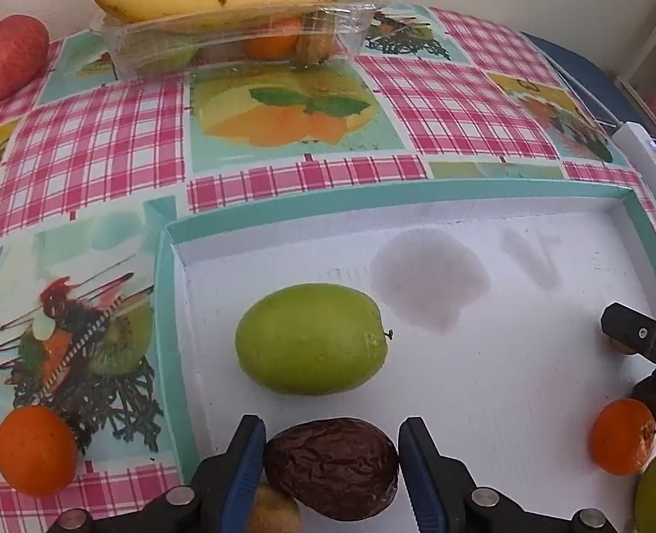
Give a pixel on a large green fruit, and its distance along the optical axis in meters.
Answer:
(311,338), 0.113 meters

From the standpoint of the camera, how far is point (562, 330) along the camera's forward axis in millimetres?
168

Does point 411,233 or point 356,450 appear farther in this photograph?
point 411,233

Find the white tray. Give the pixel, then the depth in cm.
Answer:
[553,188], 18.4 cm

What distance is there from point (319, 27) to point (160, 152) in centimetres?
12.4

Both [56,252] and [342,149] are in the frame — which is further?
[342,149]

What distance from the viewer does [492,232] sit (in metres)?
0.187

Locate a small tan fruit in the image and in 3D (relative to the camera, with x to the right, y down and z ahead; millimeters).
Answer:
(272, 518), at (-18, 78, 97)

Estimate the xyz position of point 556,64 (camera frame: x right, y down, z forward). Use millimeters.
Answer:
(262, -250, 336)

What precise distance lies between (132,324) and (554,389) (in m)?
0.198

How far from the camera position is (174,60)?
8.01 inches

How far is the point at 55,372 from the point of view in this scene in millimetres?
126

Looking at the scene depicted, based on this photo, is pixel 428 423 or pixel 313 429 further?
pixel 428 423

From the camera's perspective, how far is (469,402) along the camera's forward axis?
14.4 centimetres

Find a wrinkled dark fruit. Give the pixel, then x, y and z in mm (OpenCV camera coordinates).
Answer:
(331, 476), at (1, 61, 98)

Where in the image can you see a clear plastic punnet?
(236, 34)

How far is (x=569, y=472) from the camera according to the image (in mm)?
134

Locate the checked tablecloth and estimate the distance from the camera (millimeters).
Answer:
[90,153], 173 millimeters

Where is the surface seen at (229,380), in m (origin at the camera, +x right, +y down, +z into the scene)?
(-0.038, 0.043, 0.134)

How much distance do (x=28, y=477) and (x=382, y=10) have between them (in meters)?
0.429

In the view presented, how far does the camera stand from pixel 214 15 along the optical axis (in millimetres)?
172

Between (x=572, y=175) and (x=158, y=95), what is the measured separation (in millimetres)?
285

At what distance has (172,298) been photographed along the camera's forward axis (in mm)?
129
